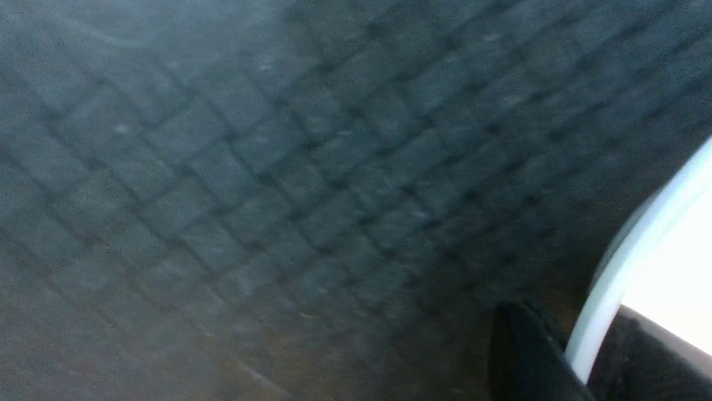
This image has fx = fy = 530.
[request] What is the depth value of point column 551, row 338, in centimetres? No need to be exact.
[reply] 10 cm.
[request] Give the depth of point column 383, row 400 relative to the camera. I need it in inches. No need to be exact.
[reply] 5 in.
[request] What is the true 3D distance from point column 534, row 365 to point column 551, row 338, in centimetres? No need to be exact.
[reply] 1 cm.
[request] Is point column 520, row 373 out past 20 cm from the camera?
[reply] Nope.
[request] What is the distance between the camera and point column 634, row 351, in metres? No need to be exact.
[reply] 0.10 m.
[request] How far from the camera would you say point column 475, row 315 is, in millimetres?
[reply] 120 mm.
